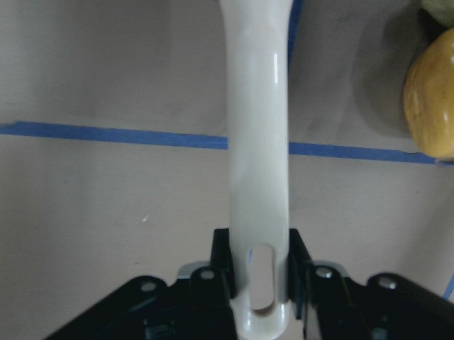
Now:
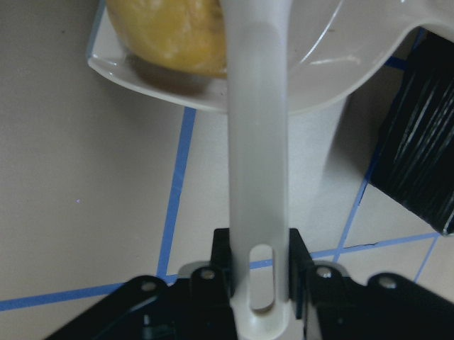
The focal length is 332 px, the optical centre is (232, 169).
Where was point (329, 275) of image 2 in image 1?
on the gripper
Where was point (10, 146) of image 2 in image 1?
[366, 260]
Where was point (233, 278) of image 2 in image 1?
moved
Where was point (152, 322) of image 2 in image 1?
on the gripper
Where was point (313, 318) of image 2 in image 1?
on the gripper
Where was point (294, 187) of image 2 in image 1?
out of view
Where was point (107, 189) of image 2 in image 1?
hidden
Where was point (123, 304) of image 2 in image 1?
on the gripper
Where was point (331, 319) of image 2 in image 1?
on the gripper
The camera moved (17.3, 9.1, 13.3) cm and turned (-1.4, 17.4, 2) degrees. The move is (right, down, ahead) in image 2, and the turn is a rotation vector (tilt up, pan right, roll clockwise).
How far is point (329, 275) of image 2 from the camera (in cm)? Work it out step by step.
In image 1: it moves with the camera, so can't triangulate
Estimated depth ≈ 11.0 cm
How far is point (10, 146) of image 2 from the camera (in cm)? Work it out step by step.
In image 1: (366, 260)
Lens distortion: small
Corrected for the turn = (366, 260) rotated by (1.4, -17.4, -2) degrees = (261, 243)
Disparity in x = 261 − 10 = 251 px
Pixels from centre = 261 − 232 = 29 px
Depth = (focal length × move right − pixels from centre × move ahead) / disparity = (332 × 17.3 − 29 × 13.3) / 251 = (5743.6 − 385.7) / 251 = 5357.9 / 251 = 21.3 cm
